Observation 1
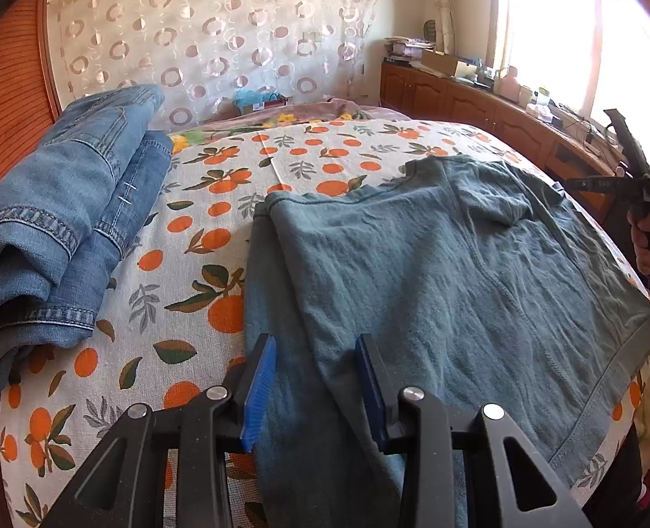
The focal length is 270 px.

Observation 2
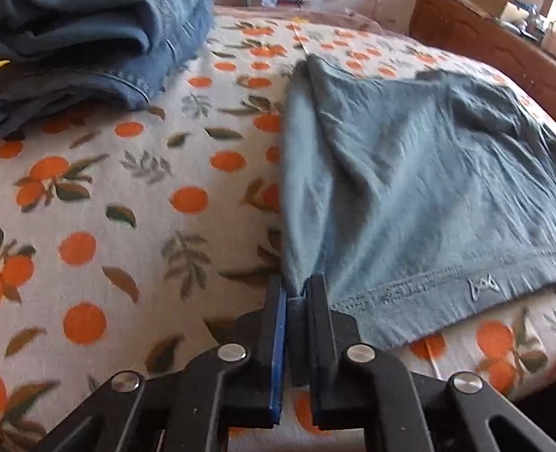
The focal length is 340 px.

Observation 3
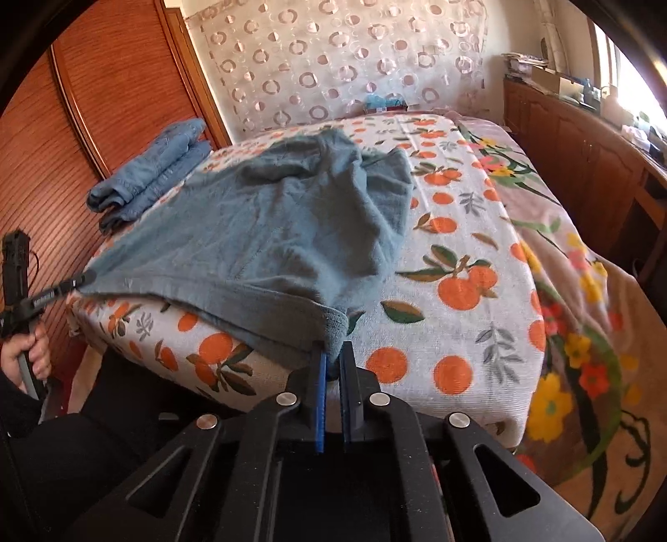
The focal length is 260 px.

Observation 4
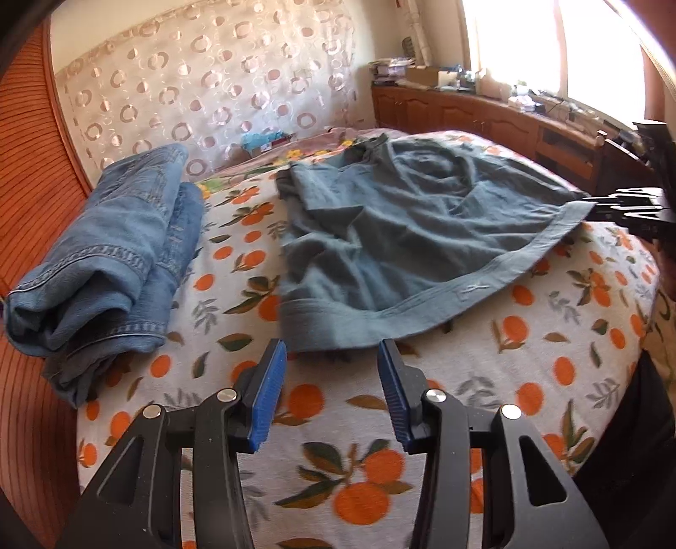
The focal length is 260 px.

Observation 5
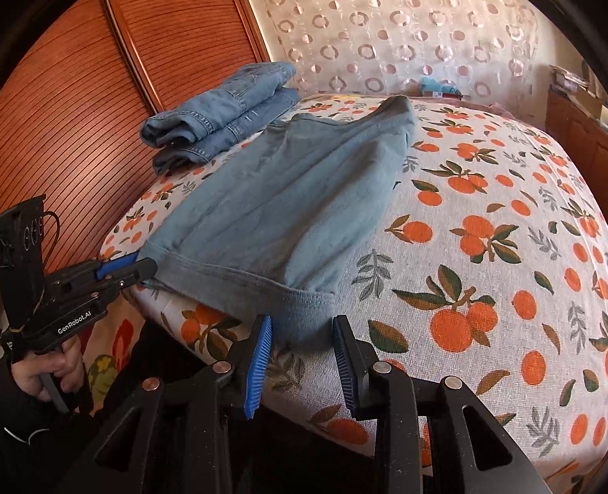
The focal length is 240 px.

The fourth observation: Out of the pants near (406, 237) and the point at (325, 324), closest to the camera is the point at (325, 324).
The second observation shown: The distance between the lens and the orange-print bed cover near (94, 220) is 6.4 inches.
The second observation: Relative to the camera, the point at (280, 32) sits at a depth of 15.0 inches.
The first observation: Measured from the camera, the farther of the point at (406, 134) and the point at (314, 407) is the point at (406, 134).
